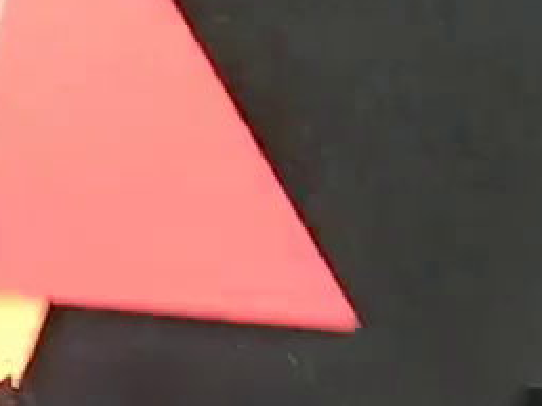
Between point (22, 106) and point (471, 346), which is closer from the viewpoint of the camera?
point (22, 106)

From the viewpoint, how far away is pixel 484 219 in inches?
7.14

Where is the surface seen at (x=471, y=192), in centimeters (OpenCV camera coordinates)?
(3.5, -0.2, 17.8)

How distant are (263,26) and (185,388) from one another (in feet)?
0.212

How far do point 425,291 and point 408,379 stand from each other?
1.8 centimetres

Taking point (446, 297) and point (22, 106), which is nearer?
point (22, 106)

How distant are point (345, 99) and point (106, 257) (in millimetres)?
47

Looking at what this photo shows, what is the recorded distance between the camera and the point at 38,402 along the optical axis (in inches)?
6.36

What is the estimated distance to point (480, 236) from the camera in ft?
0.598

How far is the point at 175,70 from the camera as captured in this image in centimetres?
15.1

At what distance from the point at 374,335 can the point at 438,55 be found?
0.167 ft

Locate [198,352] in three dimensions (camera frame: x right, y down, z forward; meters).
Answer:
(-0.013, 0.027, 0.169)

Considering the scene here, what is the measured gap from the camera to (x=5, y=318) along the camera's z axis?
6.02 inches

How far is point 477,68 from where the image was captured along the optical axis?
0.560 feet

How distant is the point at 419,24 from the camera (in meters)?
0.164

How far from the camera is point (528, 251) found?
187mm

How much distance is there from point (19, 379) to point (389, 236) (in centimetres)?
7.0

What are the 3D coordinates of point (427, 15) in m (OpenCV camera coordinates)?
(0.025, -0.030, 0.164)

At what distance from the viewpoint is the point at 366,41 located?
0.162 metres

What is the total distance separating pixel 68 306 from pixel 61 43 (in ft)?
0.144
